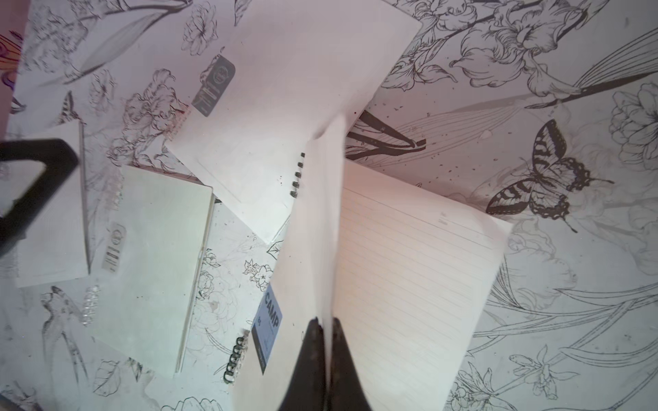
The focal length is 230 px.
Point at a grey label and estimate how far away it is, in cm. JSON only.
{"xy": [222, 72], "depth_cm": 27.5}
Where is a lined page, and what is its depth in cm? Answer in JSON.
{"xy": [421, 247], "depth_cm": 21.5}
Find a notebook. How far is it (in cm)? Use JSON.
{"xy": [302, 66], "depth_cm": 25.1}
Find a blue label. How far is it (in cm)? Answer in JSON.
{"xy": [268, 311], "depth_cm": 24.9}
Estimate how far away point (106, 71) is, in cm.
33.3
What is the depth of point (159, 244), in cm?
29.3
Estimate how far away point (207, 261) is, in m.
0.275
